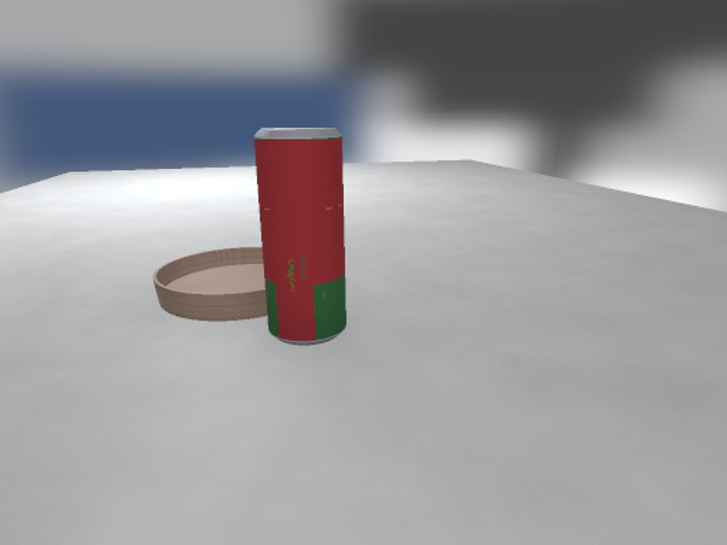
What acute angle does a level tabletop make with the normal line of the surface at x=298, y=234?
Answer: 0 degrees
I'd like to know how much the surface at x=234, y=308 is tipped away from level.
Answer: 84 degrees
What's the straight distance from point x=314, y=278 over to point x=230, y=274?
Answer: 16.8 centimetres
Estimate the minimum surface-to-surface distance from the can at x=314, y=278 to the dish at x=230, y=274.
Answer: 1.3 centimetres
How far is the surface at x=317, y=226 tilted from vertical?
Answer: 0 degrees
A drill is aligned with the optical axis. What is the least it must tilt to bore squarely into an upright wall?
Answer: 18 degrees
